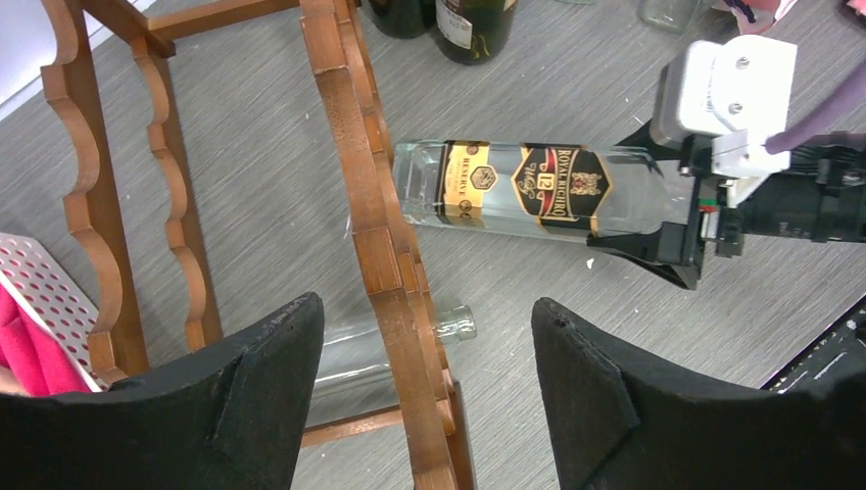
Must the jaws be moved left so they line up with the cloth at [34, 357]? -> yes
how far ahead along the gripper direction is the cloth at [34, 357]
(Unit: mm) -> 73
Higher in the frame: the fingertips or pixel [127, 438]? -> the fingertips
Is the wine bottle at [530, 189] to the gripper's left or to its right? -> right
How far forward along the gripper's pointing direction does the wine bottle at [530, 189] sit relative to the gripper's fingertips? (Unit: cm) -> 15.8
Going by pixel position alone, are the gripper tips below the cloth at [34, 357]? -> no
